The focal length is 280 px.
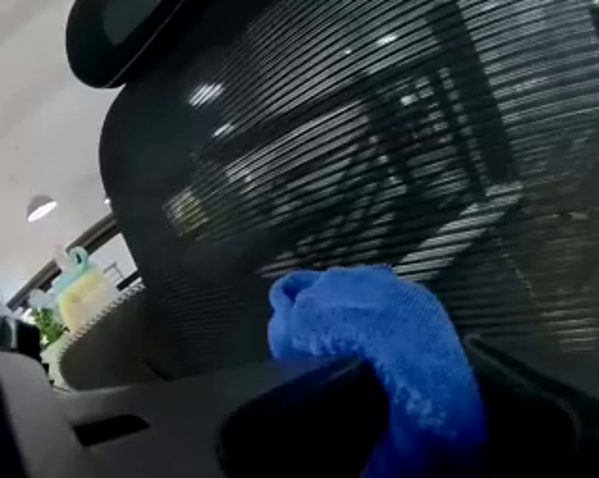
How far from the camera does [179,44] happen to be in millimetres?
220

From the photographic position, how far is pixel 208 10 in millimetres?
189

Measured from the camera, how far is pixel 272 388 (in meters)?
0.075

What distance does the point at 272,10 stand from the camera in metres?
0.160

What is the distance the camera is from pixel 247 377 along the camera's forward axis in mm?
83

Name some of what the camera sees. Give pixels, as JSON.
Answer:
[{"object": "blue cloth", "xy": [400, 416]}]

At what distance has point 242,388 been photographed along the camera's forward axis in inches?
3.02
